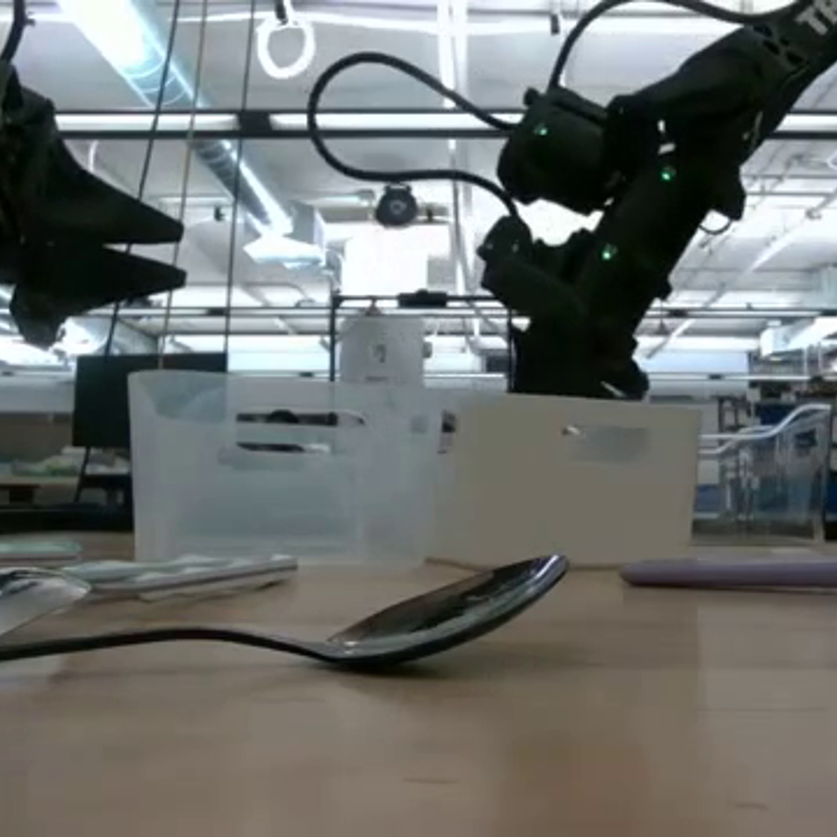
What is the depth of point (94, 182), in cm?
39.5
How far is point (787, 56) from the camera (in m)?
0.445
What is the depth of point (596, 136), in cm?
47.5
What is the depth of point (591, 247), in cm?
47.0
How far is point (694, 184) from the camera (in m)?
0.458
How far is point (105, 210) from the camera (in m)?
0.394
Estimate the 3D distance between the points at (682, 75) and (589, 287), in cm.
13.3
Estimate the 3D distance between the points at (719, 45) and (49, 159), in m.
0.379
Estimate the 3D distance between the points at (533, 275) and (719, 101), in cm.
16.1
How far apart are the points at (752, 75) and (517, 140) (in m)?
0.144
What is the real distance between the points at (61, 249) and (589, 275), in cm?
31.4
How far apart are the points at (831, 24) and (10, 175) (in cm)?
45.7
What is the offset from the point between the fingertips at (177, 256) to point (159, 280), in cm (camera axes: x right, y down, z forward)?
-1.7, 1.1, 1.4
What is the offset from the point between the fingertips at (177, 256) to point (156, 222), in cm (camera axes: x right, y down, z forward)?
0.0, -1.3, -2.8
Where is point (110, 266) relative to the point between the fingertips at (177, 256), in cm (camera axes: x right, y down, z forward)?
-4.5, 0.3, 1.2
